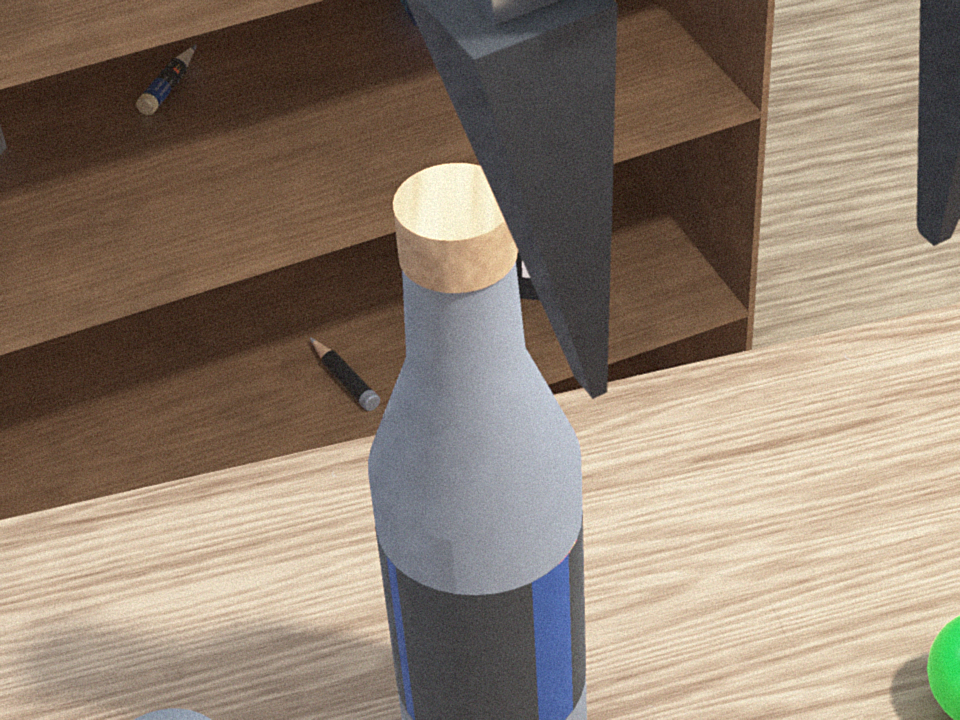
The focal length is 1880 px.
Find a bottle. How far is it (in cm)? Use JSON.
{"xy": [475, 478], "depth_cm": 49.8}
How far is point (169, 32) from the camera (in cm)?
116.4
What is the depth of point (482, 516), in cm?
50.3
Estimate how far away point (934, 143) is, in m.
0.33
